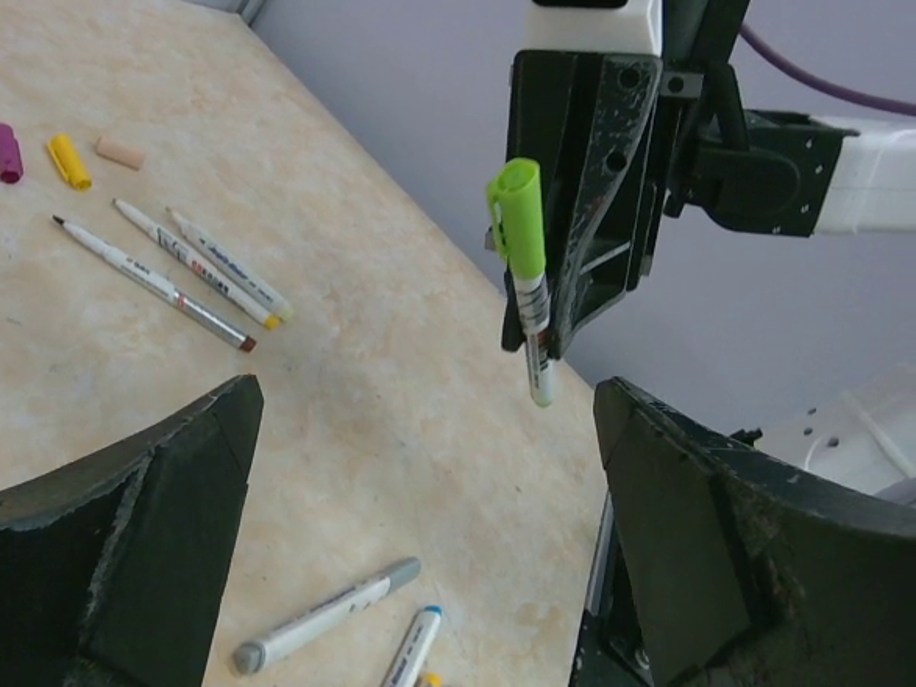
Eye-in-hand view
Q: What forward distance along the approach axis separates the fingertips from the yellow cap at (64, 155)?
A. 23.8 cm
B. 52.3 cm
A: A
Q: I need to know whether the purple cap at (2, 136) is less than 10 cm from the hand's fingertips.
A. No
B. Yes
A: A
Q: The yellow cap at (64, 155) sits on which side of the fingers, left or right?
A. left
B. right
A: A
